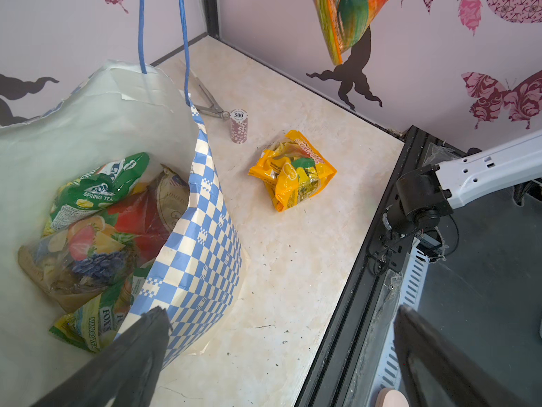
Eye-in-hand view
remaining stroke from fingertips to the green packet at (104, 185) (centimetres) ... 22.2
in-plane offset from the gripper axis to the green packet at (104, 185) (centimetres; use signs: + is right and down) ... -23.4, 5.1
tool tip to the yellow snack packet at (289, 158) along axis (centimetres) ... 36.6
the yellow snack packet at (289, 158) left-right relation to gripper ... right
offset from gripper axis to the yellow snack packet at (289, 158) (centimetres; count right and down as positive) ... 2.5, 6.5
